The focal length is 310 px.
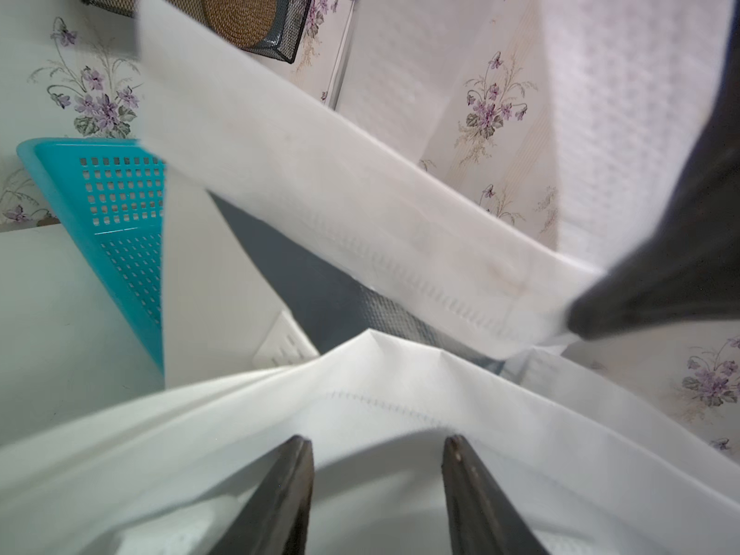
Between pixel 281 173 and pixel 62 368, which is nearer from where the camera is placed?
pixel 281 173

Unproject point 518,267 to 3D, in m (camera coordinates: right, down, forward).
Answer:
(0.036, -0.002, 0.074)

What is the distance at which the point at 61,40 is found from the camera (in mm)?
356

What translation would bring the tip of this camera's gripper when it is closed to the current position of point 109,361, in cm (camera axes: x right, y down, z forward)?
(-25.1, 2.6, 21.0)

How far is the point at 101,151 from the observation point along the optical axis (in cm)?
37.5

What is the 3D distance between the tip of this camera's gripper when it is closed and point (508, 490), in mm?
48

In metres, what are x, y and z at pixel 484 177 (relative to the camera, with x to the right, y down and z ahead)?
(0.231, -0.190, 0.619)

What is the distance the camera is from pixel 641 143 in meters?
0.06

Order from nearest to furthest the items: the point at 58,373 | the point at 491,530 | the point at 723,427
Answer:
the point at 491,530, the point at 58,373, the point at 723,427

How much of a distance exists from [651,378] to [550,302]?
0.69 m

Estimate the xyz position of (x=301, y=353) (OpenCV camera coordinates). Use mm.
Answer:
(-20, 21, 94)

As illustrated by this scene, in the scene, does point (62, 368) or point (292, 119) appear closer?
point (292, 119)

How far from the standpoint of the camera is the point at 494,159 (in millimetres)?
599

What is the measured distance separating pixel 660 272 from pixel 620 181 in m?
0.02

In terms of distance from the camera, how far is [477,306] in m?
0.08

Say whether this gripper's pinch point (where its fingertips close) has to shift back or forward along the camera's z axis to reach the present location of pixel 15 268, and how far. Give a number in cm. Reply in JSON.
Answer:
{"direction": "forward", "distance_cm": 24.3}

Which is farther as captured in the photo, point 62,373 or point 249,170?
point 62,373

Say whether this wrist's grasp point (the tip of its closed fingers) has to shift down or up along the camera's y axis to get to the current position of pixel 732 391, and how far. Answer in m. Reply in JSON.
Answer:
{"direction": "down", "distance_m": 0.128}

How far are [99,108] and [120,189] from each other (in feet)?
0.35

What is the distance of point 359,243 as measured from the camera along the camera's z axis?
0.07 meters

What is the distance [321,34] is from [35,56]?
0.43 metres

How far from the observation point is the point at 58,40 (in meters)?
0.35

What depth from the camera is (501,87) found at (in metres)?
0.56

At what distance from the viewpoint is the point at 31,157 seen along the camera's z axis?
0.31 m

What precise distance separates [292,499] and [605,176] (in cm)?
9.7

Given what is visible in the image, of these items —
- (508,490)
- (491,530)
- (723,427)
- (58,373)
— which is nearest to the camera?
(491,530)

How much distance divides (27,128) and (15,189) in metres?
0.07
